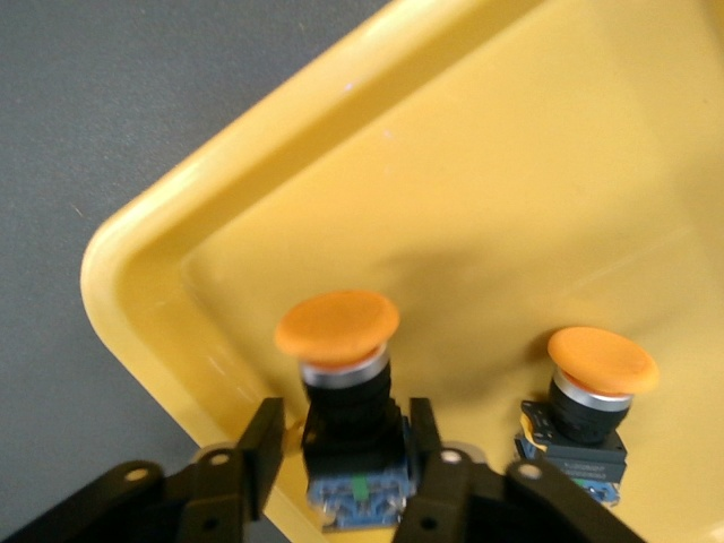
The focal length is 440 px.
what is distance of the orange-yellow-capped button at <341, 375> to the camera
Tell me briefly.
From the viewpoint of this photo, the orange-yellow-capped button at <341, 375> is 0.125 m away.
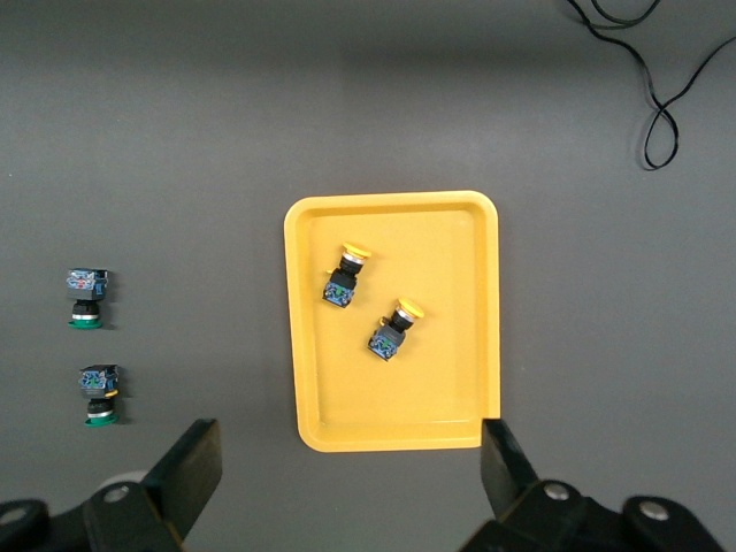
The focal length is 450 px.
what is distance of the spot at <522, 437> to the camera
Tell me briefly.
From the viewpoint of this photo, the spot at <522, 437> is 0.611 m away.
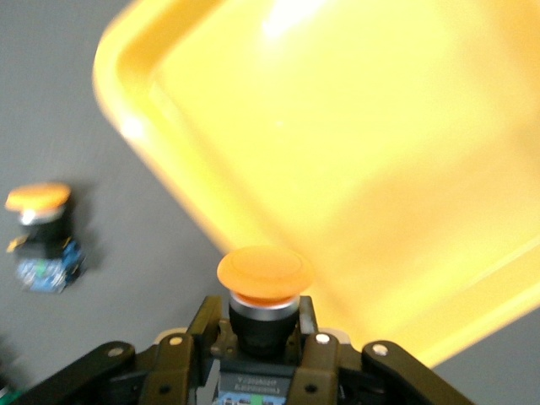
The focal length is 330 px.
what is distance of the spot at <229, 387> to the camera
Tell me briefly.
From the viewpoint of this photo, the spot at <229, 387> is 0.117 m away.
